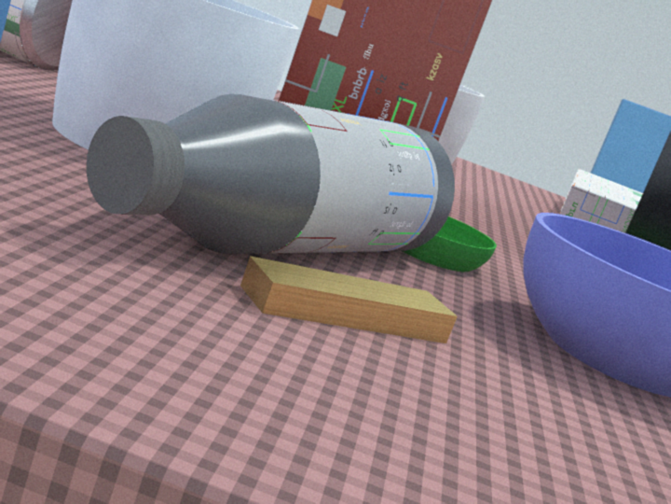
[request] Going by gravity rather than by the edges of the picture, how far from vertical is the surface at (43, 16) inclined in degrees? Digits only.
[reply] 0
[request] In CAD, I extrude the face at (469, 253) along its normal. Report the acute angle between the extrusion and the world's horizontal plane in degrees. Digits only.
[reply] 8
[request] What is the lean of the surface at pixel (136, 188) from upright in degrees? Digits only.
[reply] 0
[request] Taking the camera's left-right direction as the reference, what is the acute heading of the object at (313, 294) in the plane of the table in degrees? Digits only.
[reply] 26
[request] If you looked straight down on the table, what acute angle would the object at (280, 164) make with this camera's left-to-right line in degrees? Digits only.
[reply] 52
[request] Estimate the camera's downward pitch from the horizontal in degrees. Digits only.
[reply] 14
